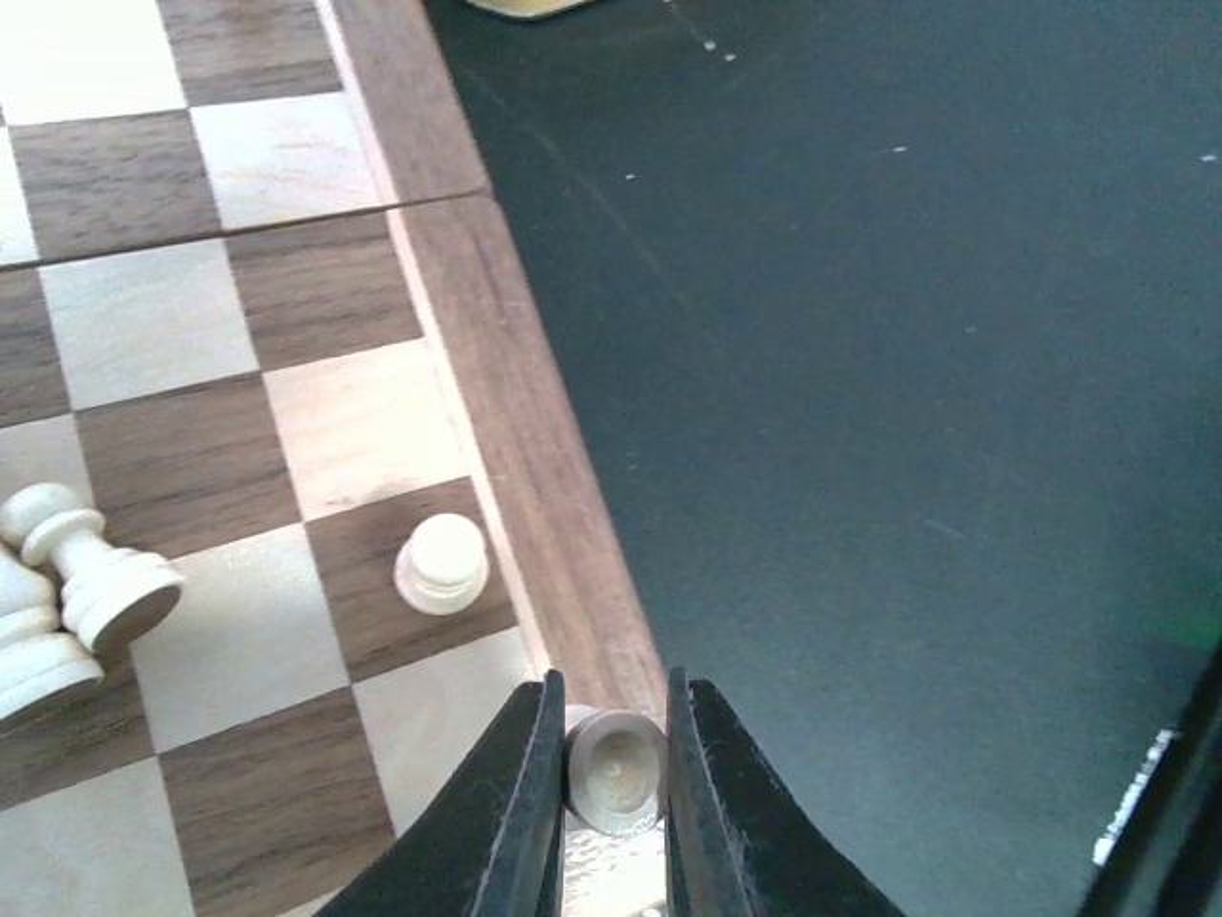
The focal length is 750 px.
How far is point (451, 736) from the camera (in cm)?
13.0
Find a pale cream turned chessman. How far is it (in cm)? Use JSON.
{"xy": [121, 591], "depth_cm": 11.1}
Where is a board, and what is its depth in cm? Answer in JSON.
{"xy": [273, 344], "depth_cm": 13.9}
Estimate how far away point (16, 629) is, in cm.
10.6
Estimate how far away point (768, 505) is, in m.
0.185
